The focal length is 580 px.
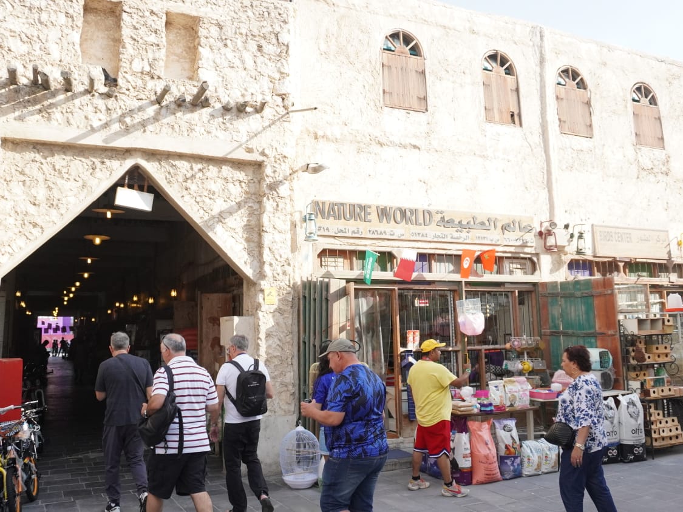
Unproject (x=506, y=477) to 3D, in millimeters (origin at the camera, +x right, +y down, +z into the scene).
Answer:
(2120, 2862, 7555)

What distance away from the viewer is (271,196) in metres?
8.58

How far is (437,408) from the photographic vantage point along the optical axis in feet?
22.5

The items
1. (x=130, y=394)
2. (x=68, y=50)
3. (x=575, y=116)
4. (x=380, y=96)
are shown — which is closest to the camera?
(x=130, y=394)

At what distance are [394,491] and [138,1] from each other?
7.44 m

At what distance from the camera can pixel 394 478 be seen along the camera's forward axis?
775cm

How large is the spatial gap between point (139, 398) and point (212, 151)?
367 cm

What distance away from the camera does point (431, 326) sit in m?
9.62

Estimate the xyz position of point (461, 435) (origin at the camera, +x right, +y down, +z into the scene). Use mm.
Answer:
(1514, 2274, 7413)

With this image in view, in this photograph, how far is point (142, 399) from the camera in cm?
634

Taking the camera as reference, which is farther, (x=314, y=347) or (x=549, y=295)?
(x=549, y=295)

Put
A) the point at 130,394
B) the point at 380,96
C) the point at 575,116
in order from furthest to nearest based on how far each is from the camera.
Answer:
1. the point at 575,116
2. the point at 380,96
3. the point at 130,394

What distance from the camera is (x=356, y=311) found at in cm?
890

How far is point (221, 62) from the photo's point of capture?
8597mm

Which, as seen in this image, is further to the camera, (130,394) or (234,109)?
(234,109)

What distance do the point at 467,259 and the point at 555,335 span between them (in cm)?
218

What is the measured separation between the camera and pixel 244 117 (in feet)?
28.3

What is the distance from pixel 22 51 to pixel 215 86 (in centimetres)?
253

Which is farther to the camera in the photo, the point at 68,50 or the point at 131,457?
the point at 68,50

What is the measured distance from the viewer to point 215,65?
854cm

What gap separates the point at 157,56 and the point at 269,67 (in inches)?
64.6

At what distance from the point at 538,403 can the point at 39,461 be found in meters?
7.60

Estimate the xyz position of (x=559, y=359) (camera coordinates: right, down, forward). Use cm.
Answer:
(371, 176, 1000)
